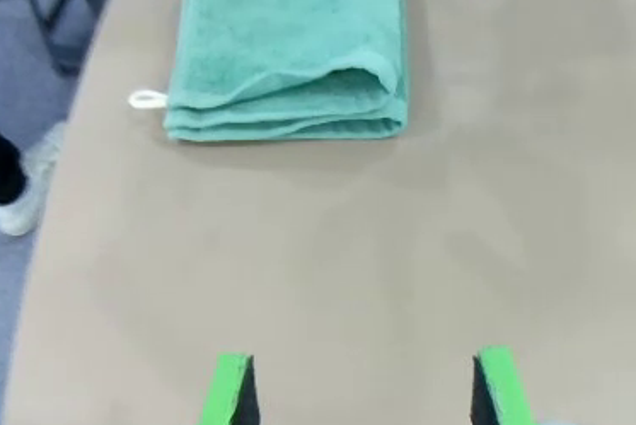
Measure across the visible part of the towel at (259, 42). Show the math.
Physical size ≈ 16.9 cm
Edge pixels: (178, 44), (405, 41)
Size in the image = √((405 − 178)² + (44 − 41)²) = 227 px
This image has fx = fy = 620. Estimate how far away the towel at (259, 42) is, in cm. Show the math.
Distance = focal length × physical size ÷ size in the image = 620 × 16.9 ÷ 227 = 46.2 cm
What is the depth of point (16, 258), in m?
1.320
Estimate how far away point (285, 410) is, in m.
0.355
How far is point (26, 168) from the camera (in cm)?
137.6
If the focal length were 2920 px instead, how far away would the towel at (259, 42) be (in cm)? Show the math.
Distance = focal length × physical size ÷ size in the image = 2920 × 16.9 ÷ 227 = 217.4 cm
